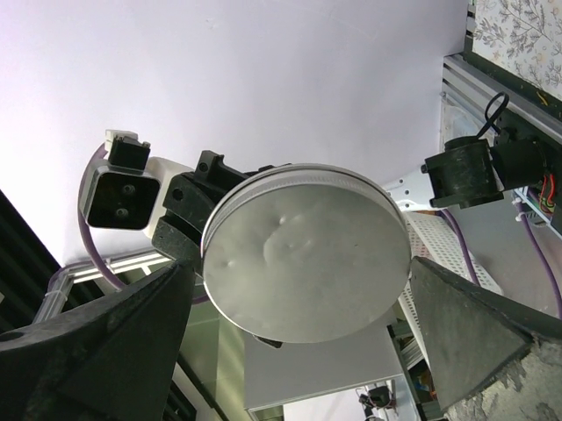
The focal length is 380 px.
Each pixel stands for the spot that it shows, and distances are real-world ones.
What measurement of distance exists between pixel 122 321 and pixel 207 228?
0.186 feet

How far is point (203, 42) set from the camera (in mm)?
652

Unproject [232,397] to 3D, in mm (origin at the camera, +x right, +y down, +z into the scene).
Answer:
(-493, 1915, 3876)

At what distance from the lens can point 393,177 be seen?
862 mm

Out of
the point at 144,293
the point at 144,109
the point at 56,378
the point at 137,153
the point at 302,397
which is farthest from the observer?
the point at 302,397

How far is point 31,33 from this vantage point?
2.043ft

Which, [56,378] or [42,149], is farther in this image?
[42,149]

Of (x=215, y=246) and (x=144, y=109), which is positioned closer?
(x=215, y=246)

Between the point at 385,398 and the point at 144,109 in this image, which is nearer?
the point at 144,109

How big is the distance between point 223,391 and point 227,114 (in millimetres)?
3724

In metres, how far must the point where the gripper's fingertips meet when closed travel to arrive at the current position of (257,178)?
0.038

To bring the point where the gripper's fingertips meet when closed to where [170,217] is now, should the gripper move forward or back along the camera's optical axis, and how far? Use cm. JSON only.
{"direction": "forward", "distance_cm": 9.9}

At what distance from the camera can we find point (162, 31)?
0.637m

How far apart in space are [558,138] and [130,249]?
0.844 metres

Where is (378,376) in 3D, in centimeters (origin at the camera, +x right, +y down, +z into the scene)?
(61.4, 104.1, 232.3)

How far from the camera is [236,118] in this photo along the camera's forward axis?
742 millimetres

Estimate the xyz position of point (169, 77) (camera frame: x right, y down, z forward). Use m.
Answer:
(-0.195, -0.235, 0.683)

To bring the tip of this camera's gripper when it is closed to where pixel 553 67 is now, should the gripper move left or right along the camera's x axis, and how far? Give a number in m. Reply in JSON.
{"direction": "right", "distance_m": 0.313}

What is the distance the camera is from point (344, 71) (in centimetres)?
70.2

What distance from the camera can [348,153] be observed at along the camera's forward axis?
2.660 ft

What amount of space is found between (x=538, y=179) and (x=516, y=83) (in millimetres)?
142

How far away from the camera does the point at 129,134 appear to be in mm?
270

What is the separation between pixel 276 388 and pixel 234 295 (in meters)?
2.460

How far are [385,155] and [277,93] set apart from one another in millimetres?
276

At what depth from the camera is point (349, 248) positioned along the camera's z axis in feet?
0.455

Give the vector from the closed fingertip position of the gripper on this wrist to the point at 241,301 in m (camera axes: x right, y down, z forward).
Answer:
(-0.024, 0.016, 0.004)

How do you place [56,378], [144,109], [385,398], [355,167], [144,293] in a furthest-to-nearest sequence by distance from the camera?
[385,398] → [355,167] → [144,109] → [144,293] → [56,378]
